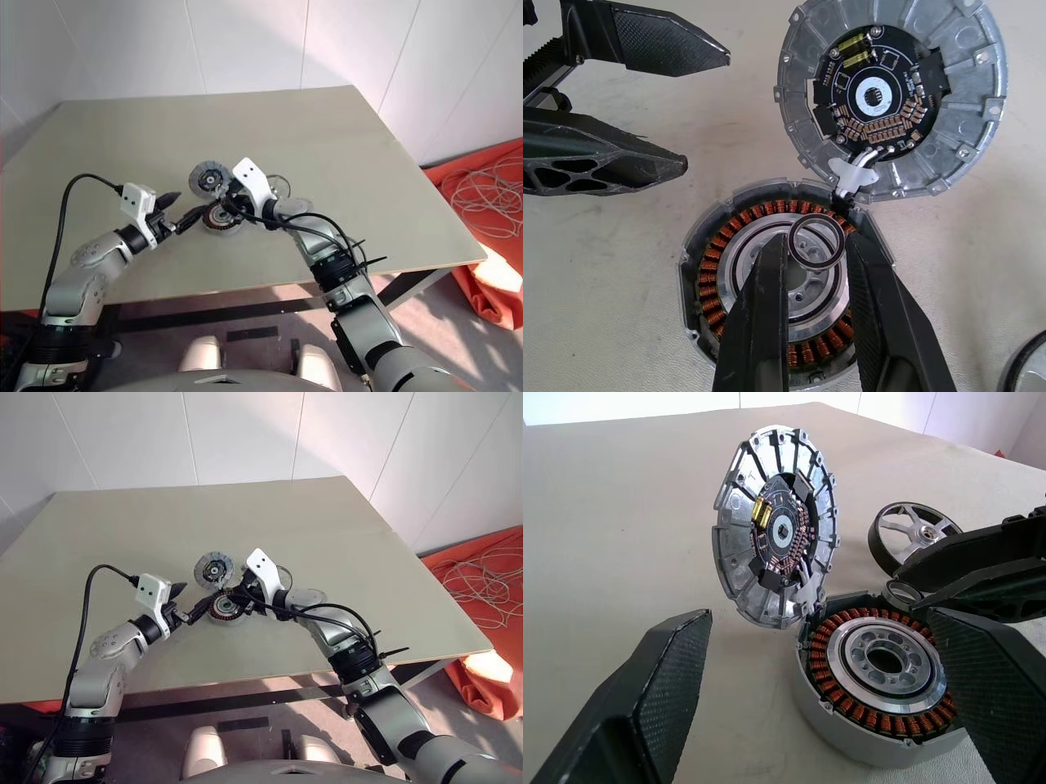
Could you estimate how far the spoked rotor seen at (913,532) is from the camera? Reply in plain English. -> That's 9.1 in.
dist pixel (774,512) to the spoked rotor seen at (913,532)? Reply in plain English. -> Approximately 5.5 in.
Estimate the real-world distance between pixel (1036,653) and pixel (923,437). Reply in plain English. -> Somewhere around 26.0 in.
